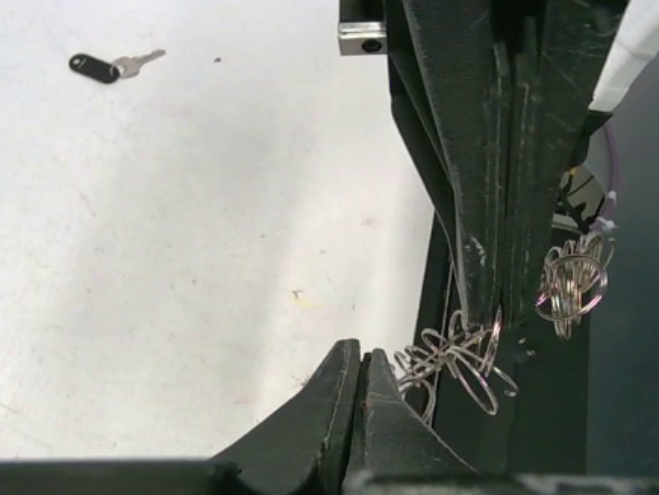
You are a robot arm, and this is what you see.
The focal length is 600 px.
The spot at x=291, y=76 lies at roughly 62.1 cm from the camera.
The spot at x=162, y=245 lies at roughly 51.8 cm from the camera.
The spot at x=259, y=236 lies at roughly 53.3 cm from the camera.
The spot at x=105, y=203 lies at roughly 53.0 cm from the camera.
